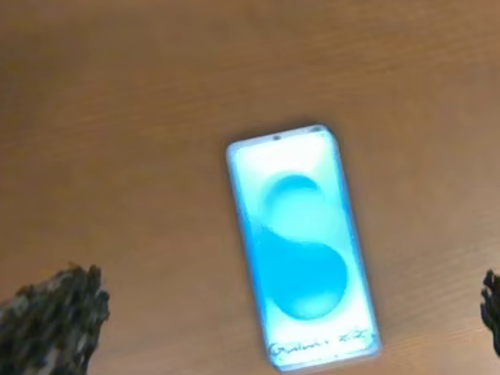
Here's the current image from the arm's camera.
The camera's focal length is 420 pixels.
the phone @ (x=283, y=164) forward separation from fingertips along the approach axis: 200 millimetres
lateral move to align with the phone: 14 millimetres to the left
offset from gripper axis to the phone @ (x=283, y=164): 14 millimetres to the left; 75 millimetres down
